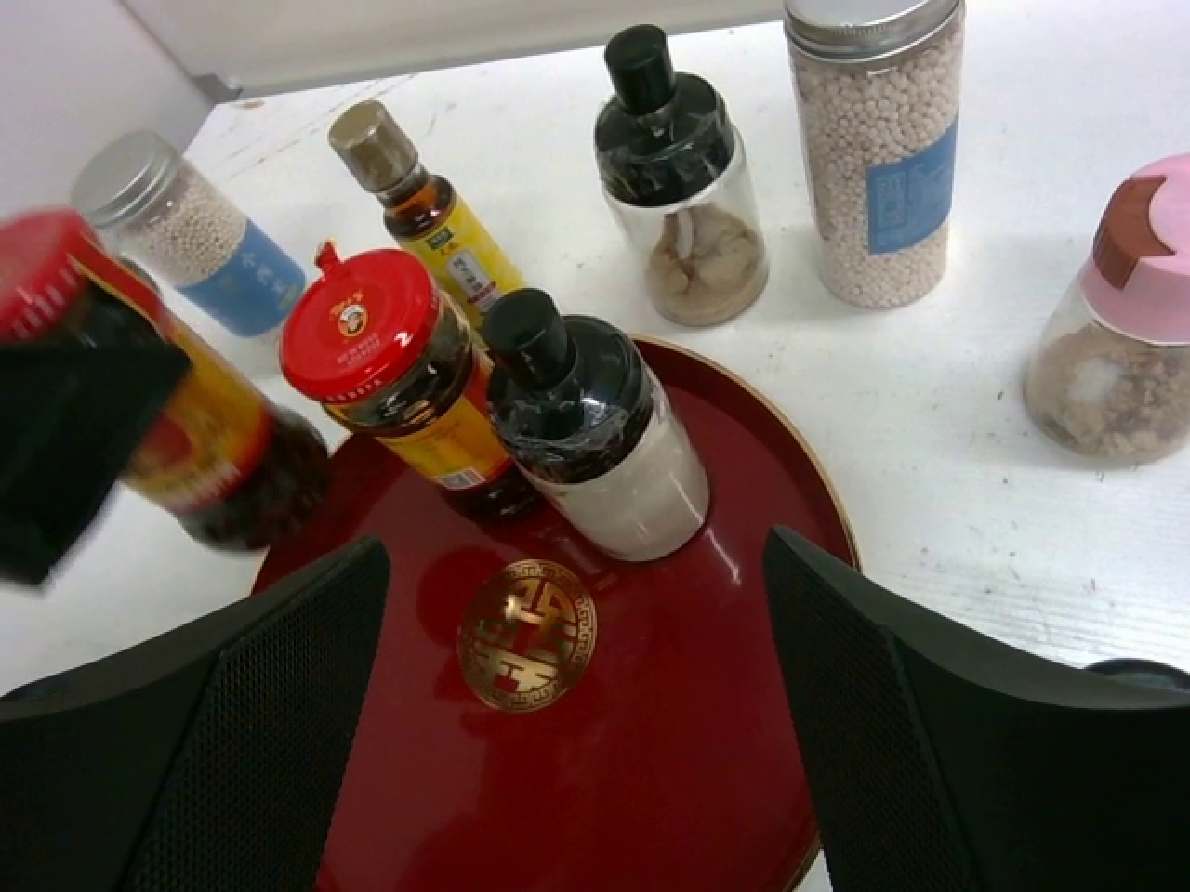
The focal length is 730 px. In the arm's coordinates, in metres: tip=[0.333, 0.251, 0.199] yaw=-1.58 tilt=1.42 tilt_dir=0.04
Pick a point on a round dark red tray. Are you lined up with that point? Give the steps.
Round dark red tray: at (744, 744)
Where the gripper would land if it went straight down: (744, 711)
Offset right in the picture ~ -0.001 m
Offset up in the picture ~ -0.012 m
Picture right, in the arm's axes = (cos(yaw), sin(yaw)) = (cos(-1.58), sin(-1.58)) = (-0.009, -1.000)
Picture up, in the arm's axes = (-sin(yaw), cos(yaw)) = (1.000, -0.009)
Move = offset right * picture right + offset up * picture up = -0.001 * (-0.009, -1.000) + (-0.012) * (1.000, -0.009) = (-0.012, 0.001) m
Target = tip + move = (0.333, 0.251) + (-0.012, 0.001) = (0.321, 0.252) m
Distance to move = sqrt((-0.012)**2 + 0.001**2) = 0.012 m
Lined up (within 0.02 m)? 0.012 < 0.02, so yes
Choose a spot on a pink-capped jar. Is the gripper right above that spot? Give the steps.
Pink-capped jar: at (1125, 316)
Where the gripper would land if it went straight down: (744, 711)
Offset right in the picture ~ 0.147 m
Offset up in the picture ~ 0.089 m
Picture right, in the arm's axes = (cos(yaw), sin(yaw)) = (cos(-1.58), sin(-1.58)) = (-0.009, -1.000)
Picture up, in the arm's axes = (-sin(yaw), cos(yaw)) = (1.000, -0.009)
Move = offset right * picture right + offset up * picture up = 0.147 * (-0.009, -1.000) + 0.089 * (1.000, -0.009) = (0.088, -0.148) m
Target = tip + move = (0.333, 0.251) + (0.088, -0.148) = (0.421, 0.103) m
Distance to move = sqrt(0.088**2 + (-0.148)**2) = 0.172 m
Lined up (within 0.02 m)? 0.172 >= 0.02, so no
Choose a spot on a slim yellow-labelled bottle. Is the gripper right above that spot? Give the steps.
Slim yellow-labelled bottle: at (419, 196)
Where the gripper would land if it went straight down: (744, 711)
Offset right in the picture ~ -0.098 m
Offset up in the picture ~ 0.208 m
Picture right, in the arm's axes = (cos(yaw), sin(yaw)) = (cos(-1.58), sin(-1.58)) = (-0.009, -1.000)
Picture up, in the arm's axes = (-sin(yaw), cos(yaw)) = (1.000, -0.009)
Move = offset right * picture right + offset up * picture up = -0.098 * (-0.009, -1.000) + 0.208 * (1.000, -0.009) = (0.209, 0.096) m
Target = tip + move = (0.333, 0.251) + (0.209, 0.096) = (0.542, 0.347) m
Distance to move = sqrt(0.209**2 + 0.096**2) = 0.230 m
Lined up (within 0.02 m)? 0.230 >= 0.02, so no
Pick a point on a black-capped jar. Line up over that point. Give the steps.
Black-capped jar: at (679, 177)
Where the gripper would land if it went straight down: (744, 711)
Offset right in the picture ~ 0.016 m, after correcting for the viewing angle (in raw pixels, the point is left of the landing spot)
Offset up in the picture ~ 0.190 m
Picture right, in the arm's axes = (cos(yaw), sin(yaw)) = (cos(-1.58), sin(-1.58)) = (-0.009, -1.000)
Picture up, in the arm's axes = (-sin(yaw), cos(yaw)) = (1.000, -0.009)
Move = offset right * picture right + offset up * picture up = 0.016 * (-0.009, -1.000) + 0.190 * (1.000, -0.009) = (0.190, -0.018) m
Target = tip + move = (0.333, 0.251) + (0.190, -0.018) = (0.523, 0.233) m
Distance to move = sqrt(0.190**2 + (-0.018)**2) = 0.191 m
Lined up before the move (within 0.02 m)? 0.191 >= 0.02, so no
